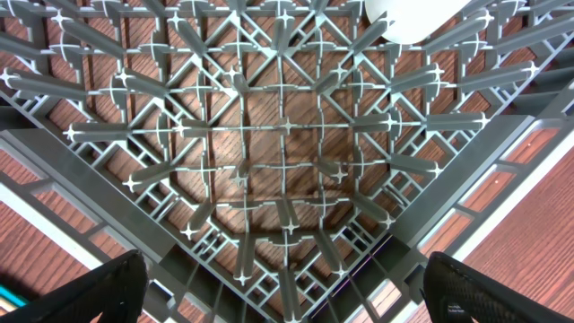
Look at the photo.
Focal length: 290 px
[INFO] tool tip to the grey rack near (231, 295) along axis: 5 inches
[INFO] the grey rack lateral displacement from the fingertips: Left: 2 inches
